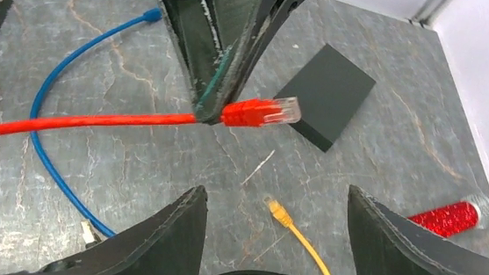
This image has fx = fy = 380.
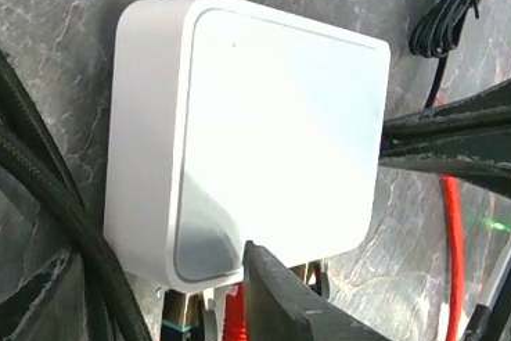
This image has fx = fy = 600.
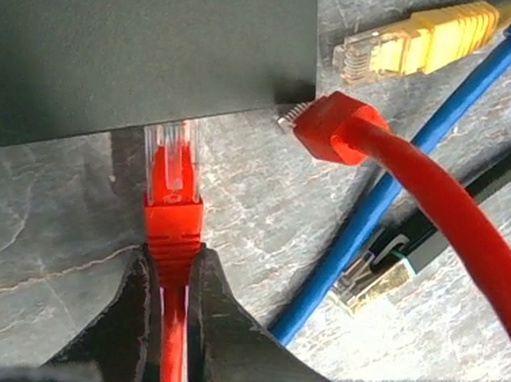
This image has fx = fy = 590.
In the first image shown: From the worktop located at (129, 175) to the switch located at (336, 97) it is 30cm.
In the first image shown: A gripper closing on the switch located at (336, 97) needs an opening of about 10cm.
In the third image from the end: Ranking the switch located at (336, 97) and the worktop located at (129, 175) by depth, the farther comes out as the switch.
